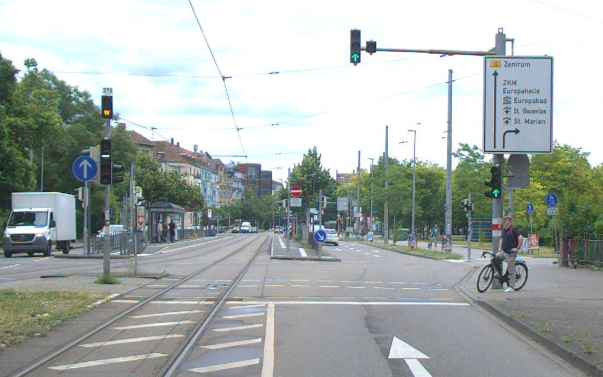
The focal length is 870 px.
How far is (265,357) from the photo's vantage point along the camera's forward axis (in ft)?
32.0

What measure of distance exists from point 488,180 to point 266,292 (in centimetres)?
5566

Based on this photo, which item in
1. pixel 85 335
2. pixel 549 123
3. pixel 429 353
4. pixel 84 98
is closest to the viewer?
pixel 429 353

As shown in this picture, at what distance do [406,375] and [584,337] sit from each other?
116 inches

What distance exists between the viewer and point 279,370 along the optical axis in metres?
9.01

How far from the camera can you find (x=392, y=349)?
33.8 feet

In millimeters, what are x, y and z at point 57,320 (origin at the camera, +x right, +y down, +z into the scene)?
(-3607, 1875, 13276)

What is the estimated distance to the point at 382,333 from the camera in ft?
38.5

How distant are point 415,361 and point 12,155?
53130mm

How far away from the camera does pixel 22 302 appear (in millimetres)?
15123

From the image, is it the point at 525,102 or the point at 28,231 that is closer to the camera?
the point at 525,102

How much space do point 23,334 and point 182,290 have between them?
831 cm

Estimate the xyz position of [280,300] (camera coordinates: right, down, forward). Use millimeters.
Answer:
(-411, 2104, 17123)

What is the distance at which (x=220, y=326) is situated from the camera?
41.9ft

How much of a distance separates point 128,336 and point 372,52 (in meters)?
12.7

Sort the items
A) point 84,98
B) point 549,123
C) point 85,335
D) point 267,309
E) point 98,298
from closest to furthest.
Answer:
1. point 85,335
2. point 267,309
3. point 98,298
4. point 549,123
5. point 84,98

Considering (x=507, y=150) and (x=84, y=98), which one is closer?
(x=507, y=150)

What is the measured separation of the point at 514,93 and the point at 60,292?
1197cm

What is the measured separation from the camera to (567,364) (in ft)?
30.8

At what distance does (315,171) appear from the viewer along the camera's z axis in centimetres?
5950

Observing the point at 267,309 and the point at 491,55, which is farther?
the point at 491,55

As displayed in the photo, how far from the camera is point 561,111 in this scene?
2172 cm

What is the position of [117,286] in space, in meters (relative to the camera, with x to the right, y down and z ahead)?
(-4.24, 2.17, 20.52)
